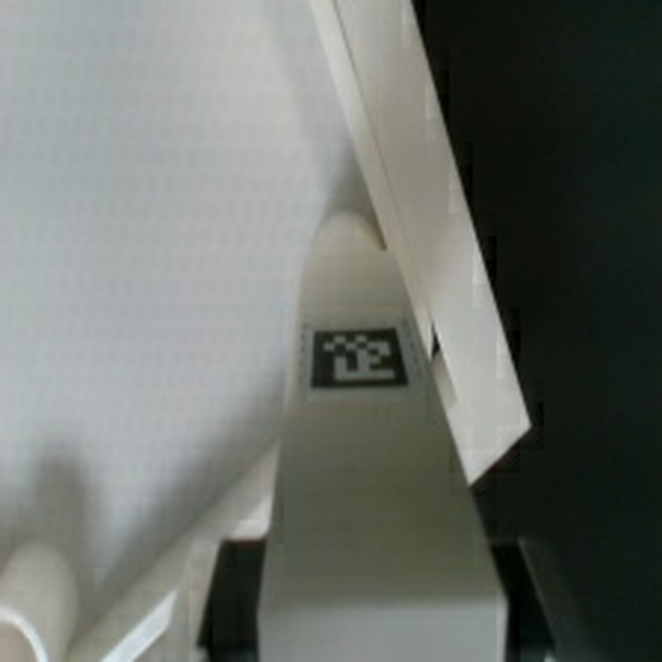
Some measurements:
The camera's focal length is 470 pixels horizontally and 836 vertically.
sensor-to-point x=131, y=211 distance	18.4 centimetres.
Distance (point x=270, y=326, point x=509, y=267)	9.8 centimetres.
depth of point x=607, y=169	18.1 centimetres.
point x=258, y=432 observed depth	20.3 centimetres.
